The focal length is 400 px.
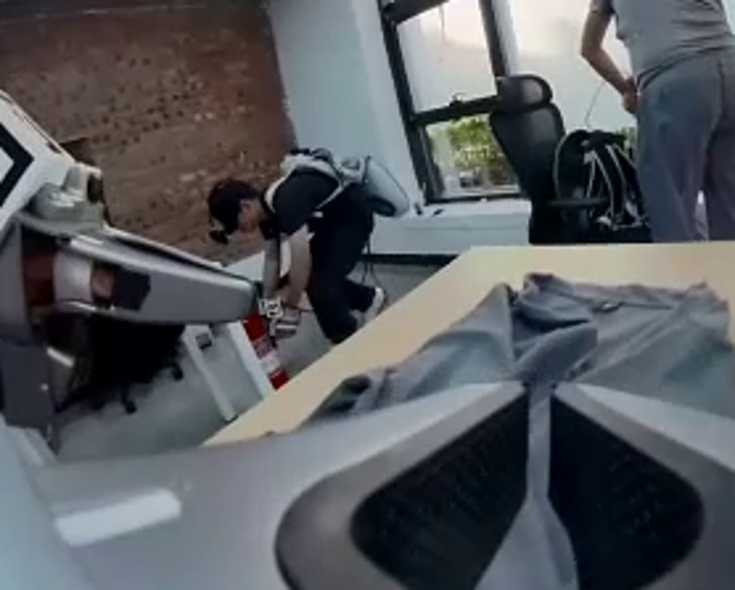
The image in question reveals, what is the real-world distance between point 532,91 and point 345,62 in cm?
171.8

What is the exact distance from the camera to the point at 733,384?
22.6 centimetres

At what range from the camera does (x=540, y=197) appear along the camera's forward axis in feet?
4.63

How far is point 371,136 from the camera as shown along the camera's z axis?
9.149 ft

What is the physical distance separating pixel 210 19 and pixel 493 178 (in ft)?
8.42

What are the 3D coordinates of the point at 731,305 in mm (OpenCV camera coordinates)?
(382, 35, 317)

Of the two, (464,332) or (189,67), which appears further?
(189,67)

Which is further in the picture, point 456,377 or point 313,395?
point 313,395

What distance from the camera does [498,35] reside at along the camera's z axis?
194.8cm

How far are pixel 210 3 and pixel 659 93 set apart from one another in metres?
3.39

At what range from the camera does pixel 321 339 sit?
2431mm

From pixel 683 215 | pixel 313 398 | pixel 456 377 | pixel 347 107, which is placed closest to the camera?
pixel 456 377

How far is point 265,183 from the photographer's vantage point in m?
3.41

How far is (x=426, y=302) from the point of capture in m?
0.63

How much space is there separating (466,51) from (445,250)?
1352 millimetres

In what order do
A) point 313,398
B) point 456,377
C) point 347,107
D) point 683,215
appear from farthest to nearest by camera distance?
point 347,107 → point 683,215 → point 313,398 → point 456,377

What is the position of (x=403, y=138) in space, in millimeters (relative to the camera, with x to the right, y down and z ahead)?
(210, -1124, 2824)

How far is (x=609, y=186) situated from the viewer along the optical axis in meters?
1.22

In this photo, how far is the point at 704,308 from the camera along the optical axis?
307mm

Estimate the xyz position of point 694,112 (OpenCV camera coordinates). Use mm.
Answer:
(838, -469, 729)

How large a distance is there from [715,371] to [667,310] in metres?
0.12

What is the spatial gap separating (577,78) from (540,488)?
2.26m

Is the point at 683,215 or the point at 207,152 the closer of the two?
the point at 683,215
